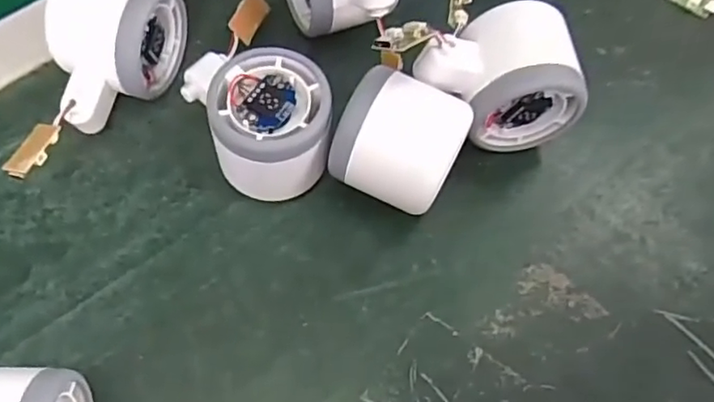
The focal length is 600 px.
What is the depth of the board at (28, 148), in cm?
28.2
